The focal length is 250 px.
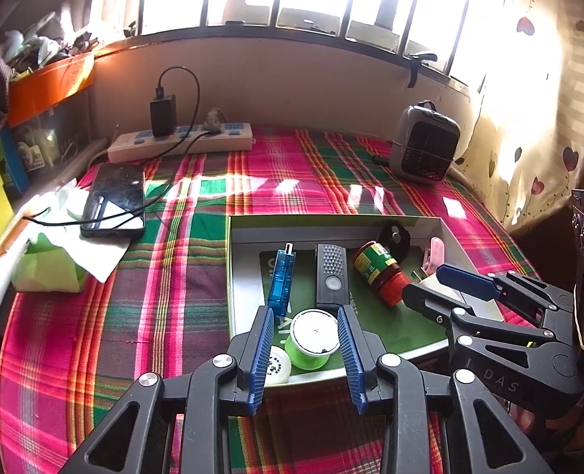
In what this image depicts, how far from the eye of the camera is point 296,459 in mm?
113

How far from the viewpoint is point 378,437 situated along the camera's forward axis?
12.5 centimetres

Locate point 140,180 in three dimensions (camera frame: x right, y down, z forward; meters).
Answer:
(-0.203, -0.077, 0.286)

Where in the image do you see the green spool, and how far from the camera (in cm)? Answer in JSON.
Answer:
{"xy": [313, 338], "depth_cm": 14.6}

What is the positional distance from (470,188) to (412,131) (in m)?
0.245

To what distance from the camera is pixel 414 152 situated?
366 mm

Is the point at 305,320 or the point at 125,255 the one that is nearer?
the point at 305,320

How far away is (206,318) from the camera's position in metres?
0.180

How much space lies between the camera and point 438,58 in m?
0.411

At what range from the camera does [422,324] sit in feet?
0.646

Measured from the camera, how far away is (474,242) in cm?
30.7

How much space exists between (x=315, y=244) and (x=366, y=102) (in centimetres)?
40.8

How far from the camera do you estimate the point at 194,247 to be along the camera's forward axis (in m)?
0.227

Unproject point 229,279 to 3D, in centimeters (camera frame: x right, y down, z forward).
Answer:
(-4.4, 2.9, 16.7)

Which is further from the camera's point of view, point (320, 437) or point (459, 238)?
point (459, 238)

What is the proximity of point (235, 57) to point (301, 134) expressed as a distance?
8.40 inches

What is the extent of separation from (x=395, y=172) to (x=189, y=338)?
1.309ft

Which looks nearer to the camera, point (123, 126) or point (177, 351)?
point (177, 351)
